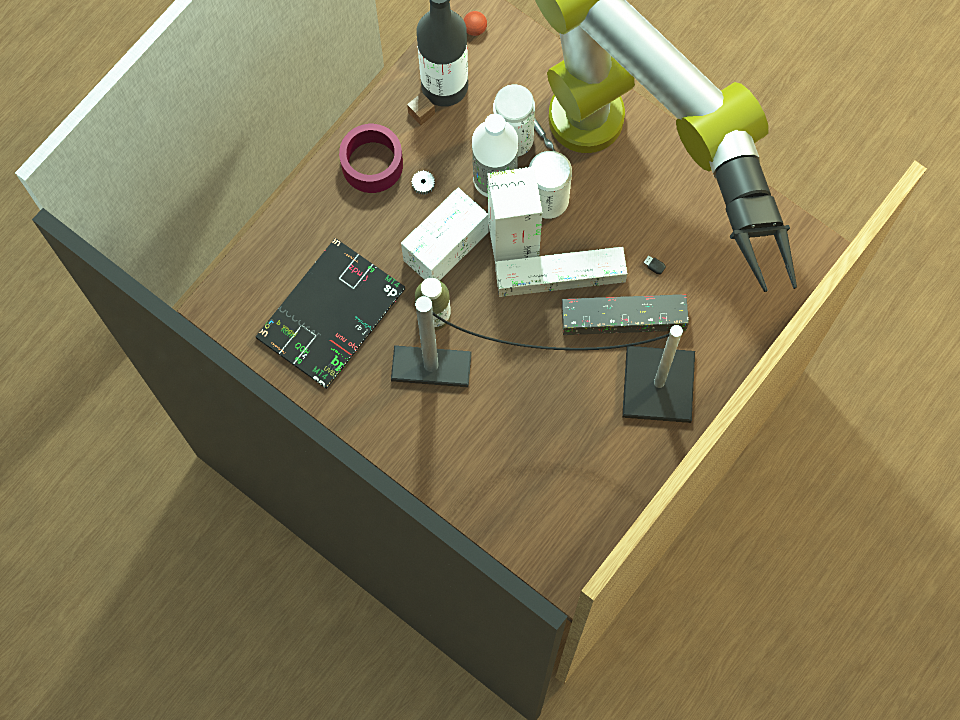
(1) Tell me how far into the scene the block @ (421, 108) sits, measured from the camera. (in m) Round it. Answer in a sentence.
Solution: The block @ (421, 108) is at a depth of 2.8m.
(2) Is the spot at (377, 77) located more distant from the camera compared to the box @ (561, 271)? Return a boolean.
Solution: True
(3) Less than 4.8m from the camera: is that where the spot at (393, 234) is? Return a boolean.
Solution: True
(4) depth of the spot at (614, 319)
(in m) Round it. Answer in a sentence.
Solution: In this image, the depth of the spot at (614, 319) is roughly 2.7m.
